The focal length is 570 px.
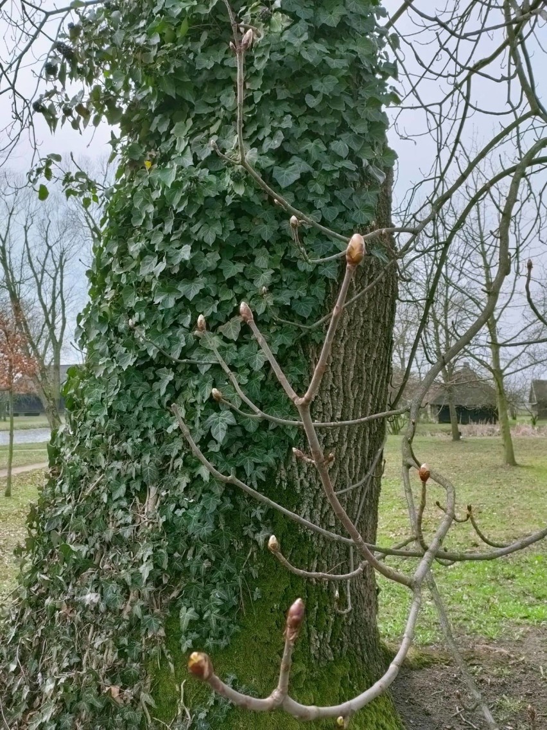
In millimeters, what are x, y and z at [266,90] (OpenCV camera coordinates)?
(-31, -1160, 2398)

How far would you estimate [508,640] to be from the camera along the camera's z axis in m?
4.07

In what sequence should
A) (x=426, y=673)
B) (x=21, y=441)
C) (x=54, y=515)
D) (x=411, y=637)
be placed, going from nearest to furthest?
(x=411, y=637)
(x=54, y=515)
(x=426, y=673)
(x=21, y=441)

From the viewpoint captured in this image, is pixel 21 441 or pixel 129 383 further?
pixel 21 441

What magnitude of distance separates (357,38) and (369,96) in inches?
10.1

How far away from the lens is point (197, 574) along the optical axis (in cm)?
234

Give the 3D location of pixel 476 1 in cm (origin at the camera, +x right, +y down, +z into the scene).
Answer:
(114, -204, 319)

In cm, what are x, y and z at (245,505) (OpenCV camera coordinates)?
(-12, 60, 241)

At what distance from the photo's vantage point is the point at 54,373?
1573 centimetres

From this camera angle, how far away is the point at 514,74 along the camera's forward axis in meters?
3.17

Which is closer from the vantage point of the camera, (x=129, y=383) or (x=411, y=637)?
(x=411, y=637)

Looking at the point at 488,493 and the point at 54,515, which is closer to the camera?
the point at 54,515

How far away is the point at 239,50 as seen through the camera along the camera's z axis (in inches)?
49.5

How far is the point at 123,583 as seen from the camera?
237 cm

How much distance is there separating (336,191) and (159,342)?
1017 millimetres

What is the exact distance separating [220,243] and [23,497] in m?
9.78

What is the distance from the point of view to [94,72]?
306cm

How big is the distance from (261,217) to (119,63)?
107cm

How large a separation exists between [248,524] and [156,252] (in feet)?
4.09

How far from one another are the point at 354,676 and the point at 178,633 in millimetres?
801

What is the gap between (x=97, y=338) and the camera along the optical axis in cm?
269

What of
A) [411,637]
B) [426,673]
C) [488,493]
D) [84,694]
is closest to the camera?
[411,637]

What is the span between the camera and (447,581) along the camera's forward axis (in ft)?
19.4
